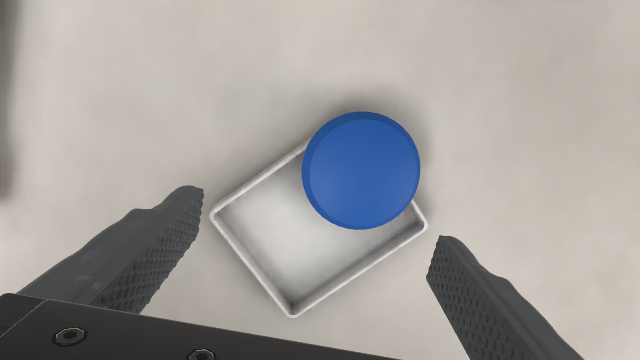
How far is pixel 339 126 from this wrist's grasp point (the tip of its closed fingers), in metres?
0.15

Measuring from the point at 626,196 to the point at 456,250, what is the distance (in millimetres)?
348

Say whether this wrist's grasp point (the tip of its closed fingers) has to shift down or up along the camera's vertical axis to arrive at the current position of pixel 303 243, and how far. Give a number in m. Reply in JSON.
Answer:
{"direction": "down", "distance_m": 0.036}

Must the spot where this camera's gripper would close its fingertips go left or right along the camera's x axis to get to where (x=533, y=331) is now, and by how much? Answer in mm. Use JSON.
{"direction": "right", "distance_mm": 63}

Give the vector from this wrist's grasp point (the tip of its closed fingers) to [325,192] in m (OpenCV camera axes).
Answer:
(0.005, -0.015, 0.145)

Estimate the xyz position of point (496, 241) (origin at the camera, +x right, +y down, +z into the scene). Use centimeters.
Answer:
(18.1, 6.3, 40.1)

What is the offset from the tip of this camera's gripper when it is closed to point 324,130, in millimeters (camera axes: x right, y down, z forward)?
(4, -67, 141)

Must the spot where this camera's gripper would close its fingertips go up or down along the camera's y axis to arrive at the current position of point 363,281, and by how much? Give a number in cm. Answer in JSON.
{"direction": "down", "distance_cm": 7.7}

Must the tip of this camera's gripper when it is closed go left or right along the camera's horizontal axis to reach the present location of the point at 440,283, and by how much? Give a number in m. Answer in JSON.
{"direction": "right", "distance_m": 0.054}

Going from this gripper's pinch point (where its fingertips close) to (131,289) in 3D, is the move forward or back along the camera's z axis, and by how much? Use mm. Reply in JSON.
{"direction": "back", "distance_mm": 73}

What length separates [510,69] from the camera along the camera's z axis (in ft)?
1.21

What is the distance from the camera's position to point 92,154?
1.157 feet

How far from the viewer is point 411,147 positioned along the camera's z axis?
33.0 cm

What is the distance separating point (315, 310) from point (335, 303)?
22 mm

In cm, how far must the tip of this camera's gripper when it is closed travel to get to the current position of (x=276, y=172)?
18.8

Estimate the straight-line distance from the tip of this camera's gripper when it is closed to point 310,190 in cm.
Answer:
14.8

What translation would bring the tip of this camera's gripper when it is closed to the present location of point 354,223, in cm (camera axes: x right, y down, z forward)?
(3.0, 1.2, 15.4)

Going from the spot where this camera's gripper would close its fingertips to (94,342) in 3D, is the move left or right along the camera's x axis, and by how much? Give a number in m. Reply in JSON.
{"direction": "left", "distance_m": 0.035}

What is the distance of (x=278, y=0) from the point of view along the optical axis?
0.34 m
